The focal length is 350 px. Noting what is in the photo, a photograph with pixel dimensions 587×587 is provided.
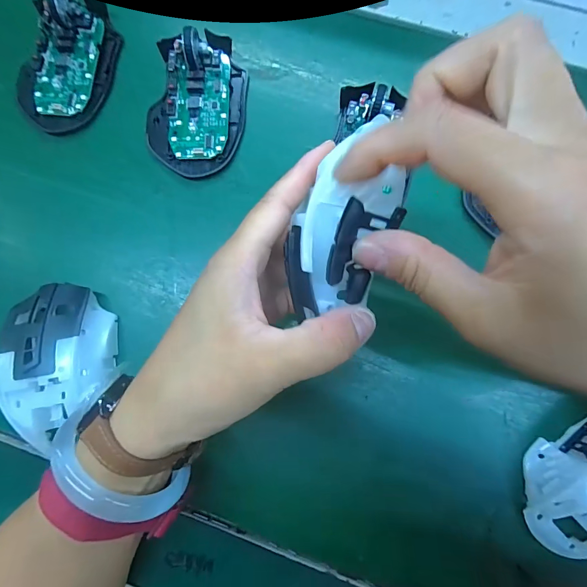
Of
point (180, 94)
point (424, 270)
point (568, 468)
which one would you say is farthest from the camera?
point (180, 94)

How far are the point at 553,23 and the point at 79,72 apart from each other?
0.39 meters

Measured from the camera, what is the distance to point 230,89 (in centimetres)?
28.1

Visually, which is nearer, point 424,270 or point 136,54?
point 424,270

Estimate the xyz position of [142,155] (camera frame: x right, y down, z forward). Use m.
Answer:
(-0.118, -0.108, 0.278)

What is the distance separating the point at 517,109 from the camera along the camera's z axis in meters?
0.11

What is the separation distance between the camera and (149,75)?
28.8 cm

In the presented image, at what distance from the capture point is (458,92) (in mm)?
120

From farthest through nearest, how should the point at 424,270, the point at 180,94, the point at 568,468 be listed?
the point at 180,94
the point at 568,468
the point at 424,270

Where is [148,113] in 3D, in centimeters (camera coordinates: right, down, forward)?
(-11.6, -14.3, 28.2)

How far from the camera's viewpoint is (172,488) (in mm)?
182

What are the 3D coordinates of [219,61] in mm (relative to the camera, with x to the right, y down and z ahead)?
(-59, -184, 280)

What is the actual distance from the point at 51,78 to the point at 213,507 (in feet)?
1.14

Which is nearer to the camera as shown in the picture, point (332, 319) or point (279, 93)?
point (332, 319)

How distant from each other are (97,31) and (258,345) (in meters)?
0.32

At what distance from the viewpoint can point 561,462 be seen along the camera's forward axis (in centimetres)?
21.5

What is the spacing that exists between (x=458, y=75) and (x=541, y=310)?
0.08 metres

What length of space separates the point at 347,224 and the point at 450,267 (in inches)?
1.63

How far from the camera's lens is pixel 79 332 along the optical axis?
231 millimetres

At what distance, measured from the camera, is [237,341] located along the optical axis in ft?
0.46

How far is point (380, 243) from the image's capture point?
0.449 feet

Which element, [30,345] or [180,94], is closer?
[30,345]
